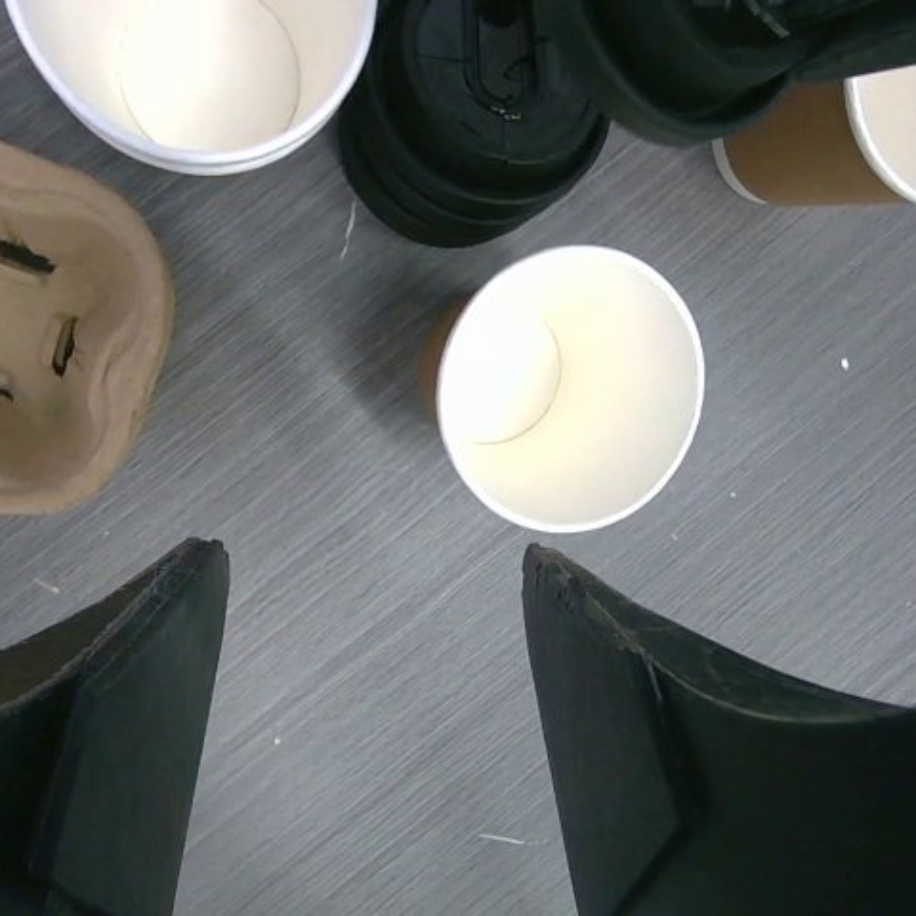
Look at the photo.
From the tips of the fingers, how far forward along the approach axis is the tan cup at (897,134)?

Roughly 6.1 inches ahead of the tips.

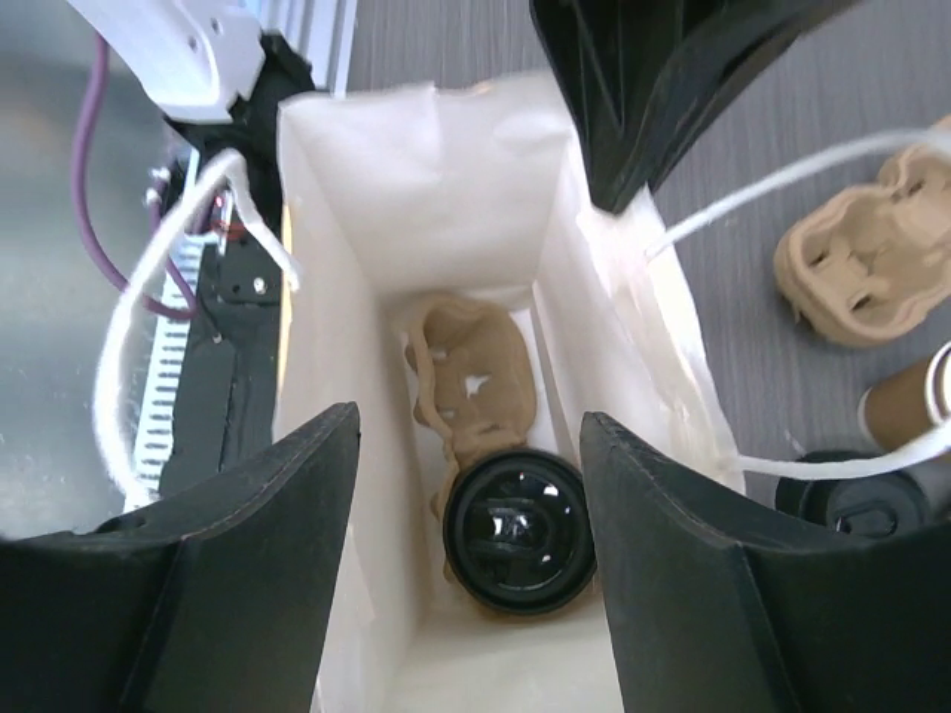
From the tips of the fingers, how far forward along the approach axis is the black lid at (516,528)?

Roughly 1.9 inches ahead of the tips.

